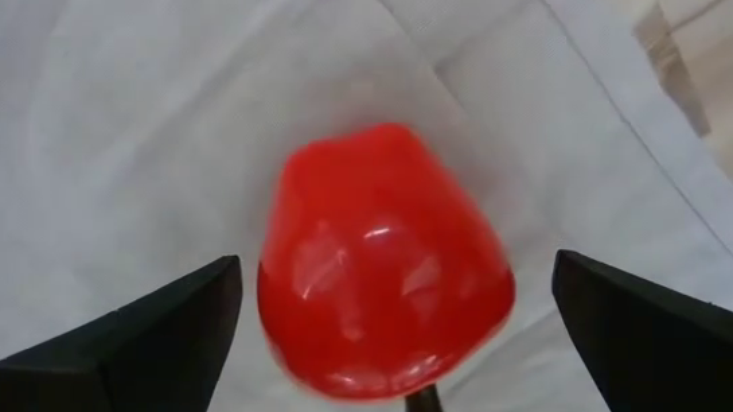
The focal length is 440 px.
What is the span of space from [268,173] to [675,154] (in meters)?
0.115

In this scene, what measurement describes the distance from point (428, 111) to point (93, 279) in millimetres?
108

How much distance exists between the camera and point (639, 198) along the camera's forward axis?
0.127 meters

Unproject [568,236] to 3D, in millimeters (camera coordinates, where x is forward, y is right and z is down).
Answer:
(129, 59, 9)

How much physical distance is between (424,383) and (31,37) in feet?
0.396

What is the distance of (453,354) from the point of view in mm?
84

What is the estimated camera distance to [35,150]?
0.368 ft

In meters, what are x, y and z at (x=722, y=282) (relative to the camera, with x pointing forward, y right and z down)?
(0.137, 0.111, 0.024)

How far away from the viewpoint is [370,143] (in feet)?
0.318

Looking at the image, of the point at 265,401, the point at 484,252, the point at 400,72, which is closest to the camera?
the point at 484,252

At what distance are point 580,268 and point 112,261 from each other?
124mm

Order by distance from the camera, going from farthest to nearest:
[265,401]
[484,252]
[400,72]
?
[265,401], [400,72], [484,252]

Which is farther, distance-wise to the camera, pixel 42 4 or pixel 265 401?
pixel 265 401

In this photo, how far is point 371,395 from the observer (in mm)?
83

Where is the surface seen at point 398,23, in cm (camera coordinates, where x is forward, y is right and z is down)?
(10.6, 0.8, -4.5)

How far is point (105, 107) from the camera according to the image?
109 millimetres

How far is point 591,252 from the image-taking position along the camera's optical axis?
131 millimetres

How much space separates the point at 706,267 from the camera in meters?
0.136

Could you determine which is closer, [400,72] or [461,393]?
[400,72]

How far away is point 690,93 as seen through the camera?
12.1cm

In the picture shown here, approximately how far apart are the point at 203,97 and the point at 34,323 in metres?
0.089

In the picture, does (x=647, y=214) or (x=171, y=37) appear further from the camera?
(x=647, y=214)

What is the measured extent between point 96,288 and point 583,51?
152 mm
